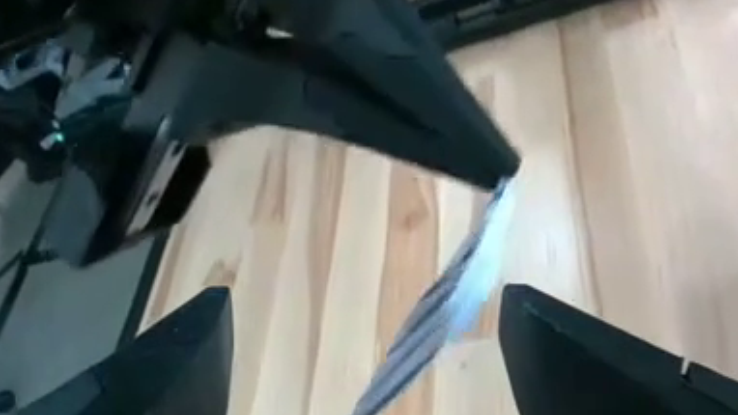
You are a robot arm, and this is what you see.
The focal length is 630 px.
How much distance separates the camera from pixel <232, 141>? No need to be exact.
=> The depth is 0.65 m.
Is pixel <721, 209> less than 0.2 m away from where the picture was taken? (yes/no)
=> No
Looking at this photo, would you say pixel <89, 340> is nearer to the camera than pixel <675, 278>? (yes/no)
=> No
